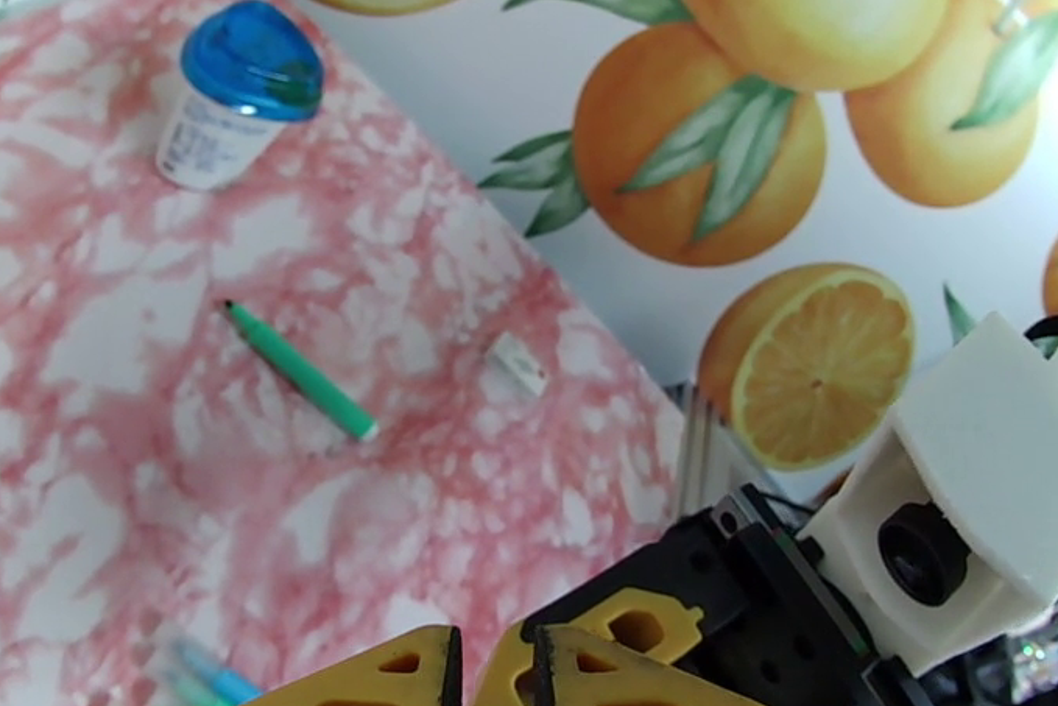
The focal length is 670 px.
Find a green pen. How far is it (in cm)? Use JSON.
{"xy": [264, 338], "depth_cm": 37.7}
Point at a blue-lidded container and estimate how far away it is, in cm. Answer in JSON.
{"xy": [250, 66], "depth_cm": 33.9}
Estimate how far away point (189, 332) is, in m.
0.351
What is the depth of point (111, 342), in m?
0.311
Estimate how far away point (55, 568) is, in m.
0.232
